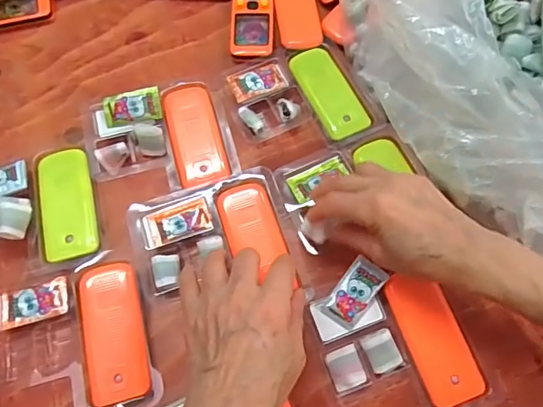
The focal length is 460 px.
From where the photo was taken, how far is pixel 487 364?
0.362 m

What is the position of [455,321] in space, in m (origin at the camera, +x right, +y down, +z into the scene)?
(0.147, 0.094, 0.366)

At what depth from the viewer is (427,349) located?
1.172 feet

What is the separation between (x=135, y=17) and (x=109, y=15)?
29 millimetres

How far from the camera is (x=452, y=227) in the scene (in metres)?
0.309

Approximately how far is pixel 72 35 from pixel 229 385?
417mm

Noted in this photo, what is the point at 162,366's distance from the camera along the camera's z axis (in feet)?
1.252

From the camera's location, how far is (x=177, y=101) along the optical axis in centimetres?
44.6

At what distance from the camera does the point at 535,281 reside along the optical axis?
0.287 metres

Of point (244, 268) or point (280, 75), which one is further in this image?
point (280, 75)

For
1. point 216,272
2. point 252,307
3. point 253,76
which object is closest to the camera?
point 252,307

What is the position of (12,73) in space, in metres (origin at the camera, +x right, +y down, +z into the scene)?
(-0.269, -0.136, 0.493)

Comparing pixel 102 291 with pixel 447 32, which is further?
pixel 102 291

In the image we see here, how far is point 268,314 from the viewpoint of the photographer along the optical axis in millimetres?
289

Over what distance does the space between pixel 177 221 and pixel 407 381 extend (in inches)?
8.94

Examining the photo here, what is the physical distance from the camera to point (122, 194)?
1.380 feet

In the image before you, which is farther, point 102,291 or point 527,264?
point 102,291

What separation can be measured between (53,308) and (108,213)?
0.088 metres

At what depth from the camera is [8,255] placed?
40.9cm

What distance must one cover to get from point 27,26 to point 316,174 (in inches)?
14.20

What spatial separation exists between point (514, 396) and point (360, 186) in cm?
20.7

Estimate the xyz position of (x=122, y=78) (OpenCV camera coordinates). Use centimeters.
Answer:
(-15.4, -13.1, 48.8)

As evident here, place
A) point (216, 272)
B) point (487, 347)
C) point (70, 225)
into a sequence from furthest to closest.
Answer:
point (70, 225), point (487, 347), point (216, 272)
